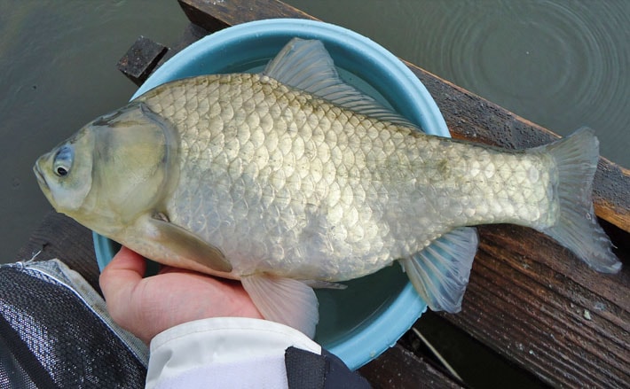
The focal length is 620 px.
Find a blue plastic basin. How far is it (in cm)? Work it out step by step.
Location: (376, 77)
Endpoints: (275, 21), (389, 346)
Span in pixels = sqrt((389 - 275)^2 + (346 - 21)^2) = 344 px
Physical span: about 25.0 cm
Distance = focal length * physical span / span in pixels = 620 * 25.0 / 344 = 45.1 cm
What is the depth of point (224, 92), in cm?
37.5
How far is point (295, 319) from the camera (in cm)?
37.2
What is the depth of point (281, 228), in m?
0.365
